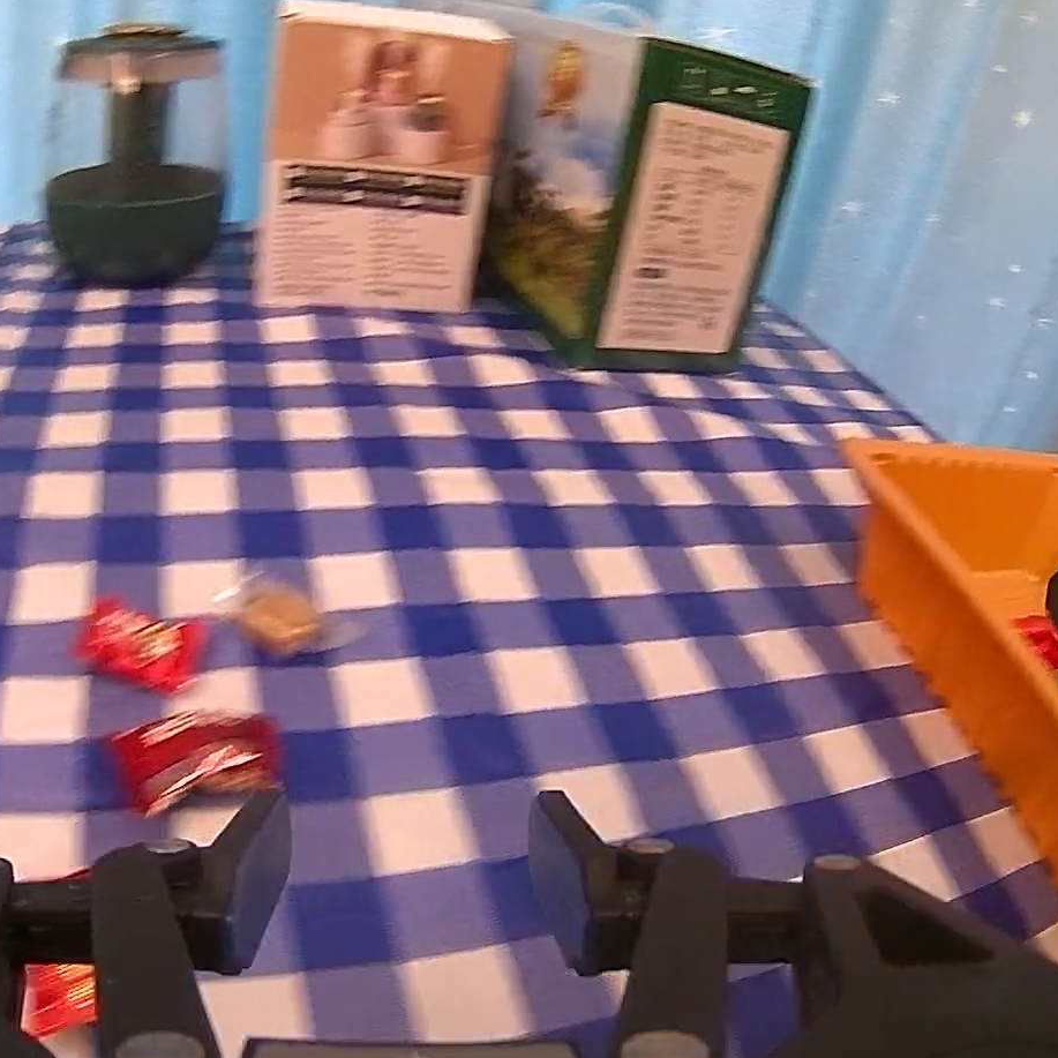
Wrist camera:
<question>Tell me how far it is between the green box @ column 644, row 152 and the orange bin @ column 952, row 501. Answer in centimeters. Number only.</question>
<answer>24.2</answer>
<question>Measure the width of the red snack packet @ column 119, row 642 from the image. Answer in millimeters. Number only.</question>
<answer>23</answer>
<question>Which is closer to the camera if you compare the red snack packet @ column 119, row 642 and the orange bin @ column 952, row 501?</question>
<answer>red snack packet</answer>
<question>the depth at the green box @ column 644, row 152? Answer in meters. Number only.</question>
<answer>0.406</answer>
